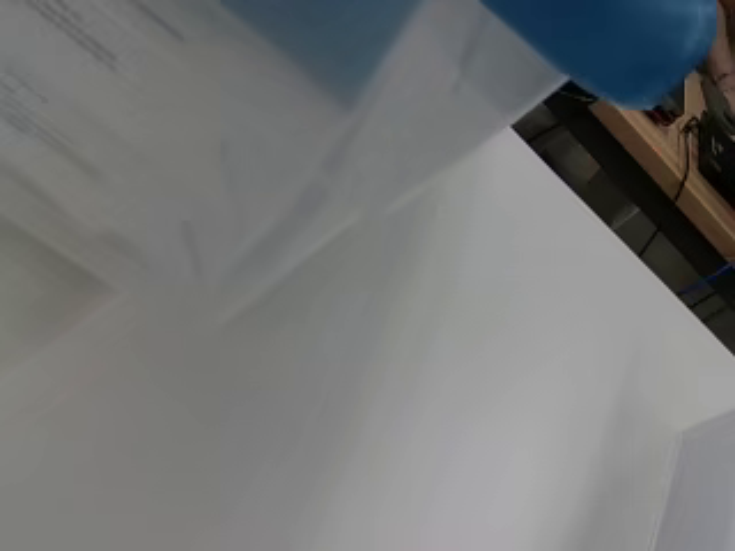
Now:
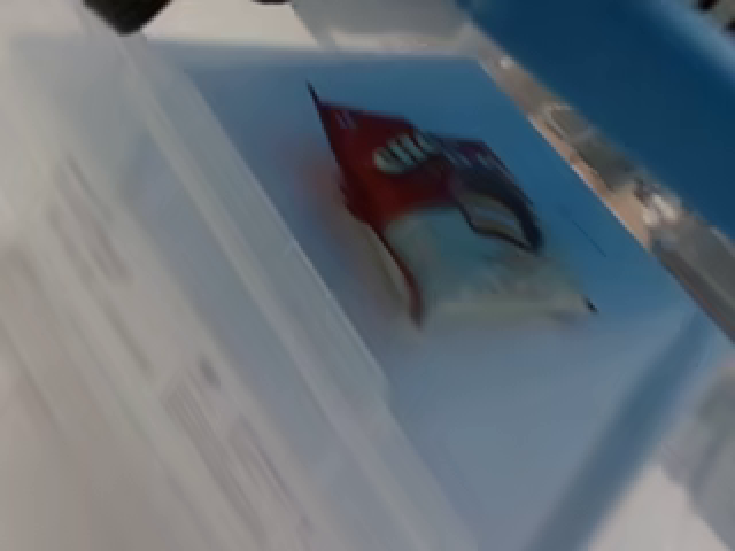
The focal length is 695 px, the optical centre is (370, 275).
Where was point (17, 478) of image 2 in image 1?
out of view
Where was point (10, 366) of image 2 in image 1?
out of view
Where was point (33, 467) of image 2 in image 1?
out of view
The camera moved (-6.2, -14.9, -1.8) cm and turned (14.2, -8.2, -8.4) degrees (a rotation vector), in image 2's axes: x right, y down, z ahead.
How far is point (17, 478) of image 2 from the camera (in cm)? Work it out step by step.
Match in image 1: out of view, so can't triangulate
Depth by eye ≈ 28.2 cm
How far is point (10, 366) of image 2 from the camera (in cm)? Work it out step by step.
Match in image 1: out of view, so can't triangulate
Depth by eye ≈ 30.4 cm
